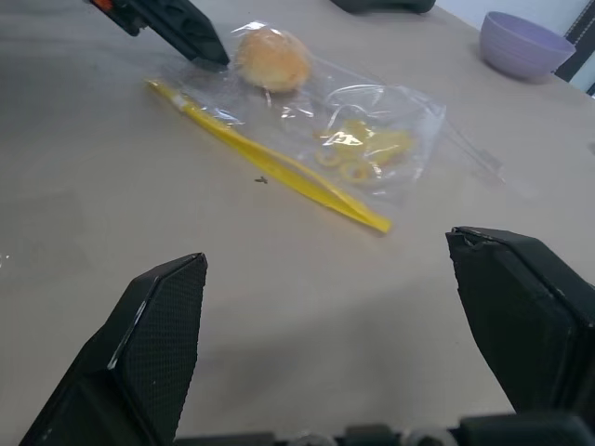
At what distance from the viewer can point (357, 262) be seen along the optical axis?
20.2cm

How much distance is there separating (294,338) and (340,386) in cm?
2.7

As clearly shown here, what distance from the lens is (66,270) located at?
162 millimetres

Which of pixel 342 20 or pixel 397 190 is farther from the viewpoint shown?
pixel 342 20

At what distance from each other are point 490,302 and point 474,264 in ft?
0.03

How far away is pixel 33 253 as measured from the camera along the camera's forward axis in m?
0.16

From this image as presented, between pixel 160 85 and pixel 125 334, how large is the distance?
0.25 metres

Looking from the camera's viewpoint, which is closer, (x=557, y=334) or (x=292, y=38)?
(x=557, y=334)

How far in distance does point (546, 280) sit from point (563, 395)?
0.061ft

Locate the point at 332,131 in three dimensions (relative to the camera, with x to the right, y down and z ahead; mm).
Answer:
(29, -70, 280)

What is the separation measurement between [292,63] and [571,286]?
0.27 metres

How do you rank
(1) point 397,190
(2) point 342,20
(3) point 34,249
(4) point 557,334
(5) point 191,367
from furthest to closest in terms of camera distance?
(2) point 342,20
(1) point 397,190
(3) point 34,249
(5) point 191,367
(4) point 557,334

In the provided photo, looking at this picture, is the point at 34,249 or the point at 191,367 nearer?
the point at 191,367

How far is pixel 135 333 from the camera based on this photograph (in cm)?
6.5

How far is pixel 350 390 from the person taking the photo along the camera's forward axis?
147mm

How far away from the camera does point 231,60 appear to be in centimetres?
31.5

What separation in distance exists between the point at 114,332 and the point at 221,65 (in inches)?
11.26

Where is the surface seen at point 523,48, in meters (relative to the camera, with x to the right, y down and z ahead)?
(0.291, -0.222, 0.464)

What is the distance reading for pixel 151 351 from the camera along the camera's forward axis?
69 mm

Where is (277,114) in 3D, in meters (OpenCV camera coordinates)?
(-0.012, -0.083, 0.280)

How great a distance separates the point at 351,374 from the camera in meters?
0.15

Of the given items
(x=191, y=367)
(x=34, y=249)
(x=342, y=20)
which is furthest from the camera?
(x=342, y=20)

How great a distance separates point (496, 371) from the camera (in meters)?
0.08
